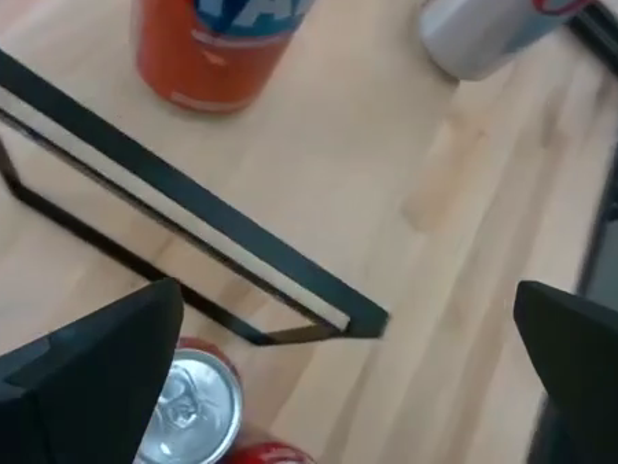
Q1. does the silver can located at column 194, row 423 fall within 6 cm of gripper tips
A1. No

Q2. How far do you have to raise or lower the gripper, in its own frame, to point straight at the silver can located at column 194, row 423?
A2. 9.6 cm down

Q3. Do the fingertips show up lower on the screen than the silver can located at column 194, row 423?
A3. No

